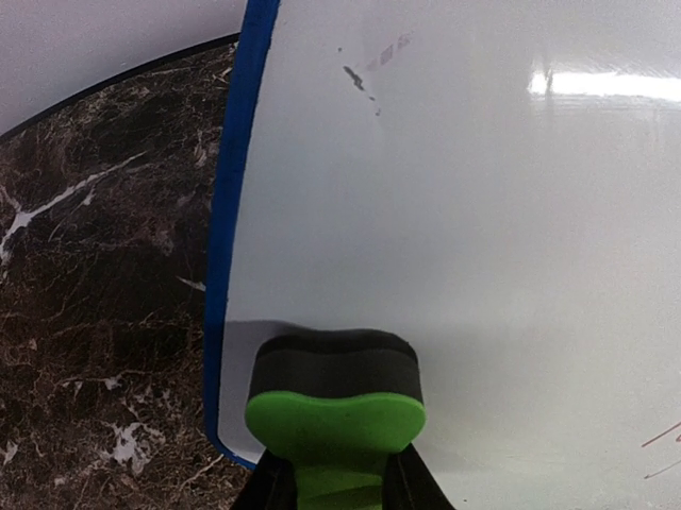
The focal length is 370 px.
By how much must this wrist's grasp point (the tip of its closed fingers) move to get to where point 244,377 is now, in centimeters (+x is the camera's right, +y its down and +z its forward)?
(-2.6, -2.1, 0.1)

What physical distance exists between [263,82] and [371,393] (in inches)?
2.54

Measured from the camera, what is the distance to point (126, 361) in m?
0.17

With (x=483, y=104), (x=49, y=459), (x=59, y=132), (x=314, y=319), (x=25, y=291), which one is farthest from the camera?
(x=59, y=132)

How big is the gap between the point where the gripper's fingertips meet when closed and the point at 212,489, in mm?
104

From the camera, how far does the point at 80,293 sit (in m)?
0.17

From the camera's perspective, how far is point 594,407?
0.10 metres

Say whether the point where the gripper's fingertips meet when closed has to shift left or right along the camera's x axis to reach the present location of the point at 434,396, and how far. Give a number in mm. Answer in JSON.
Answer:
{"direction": "right", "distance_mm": 27}

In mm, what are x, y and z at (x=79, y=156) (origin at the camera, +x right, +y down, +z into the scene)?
(-171, -67, 200)

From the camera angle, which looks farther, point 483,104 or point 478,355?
point 478,355

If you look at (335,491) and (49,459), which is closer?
(335,491)

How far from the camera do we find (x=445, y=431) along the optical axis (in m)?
0.10

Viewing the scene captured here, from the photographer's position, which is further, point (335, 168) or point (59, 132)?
point (59, 132)

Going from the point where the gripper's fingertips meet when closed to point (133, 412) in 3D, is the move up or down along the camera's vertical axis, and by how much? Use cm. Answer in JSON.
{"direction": "down", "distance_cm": 2.7}

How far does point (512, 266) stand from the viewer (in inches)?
3.09

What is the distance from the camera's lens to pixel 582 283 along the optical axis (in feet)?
0.26

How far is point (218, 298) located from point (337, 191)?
0.124 feet

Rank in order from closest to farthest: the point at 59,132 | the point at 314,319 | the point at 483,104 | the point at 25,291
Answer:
the point at 483,104 < the point at 314,319 < the point at 25,291 < the point at 59,132

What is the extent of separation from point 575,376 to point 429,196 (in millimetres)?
80

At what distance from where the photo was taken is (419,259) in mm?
78

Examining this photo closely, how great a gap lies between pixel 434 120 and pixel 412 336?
0.168 feet

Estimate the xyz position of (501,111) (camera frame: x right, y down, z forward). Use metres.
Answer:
(0.034, -0.029, 0.064)

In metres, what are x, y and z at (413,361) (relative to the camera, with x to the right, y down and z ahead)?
(0.020, 0.025, 0.083)

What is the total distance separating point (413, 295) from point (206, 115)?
195 mm

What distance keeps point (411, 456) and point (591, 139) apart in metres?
0.08

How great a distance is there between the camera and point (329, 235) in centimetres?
7.6

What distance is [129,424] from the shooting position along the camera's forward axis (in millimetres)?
155
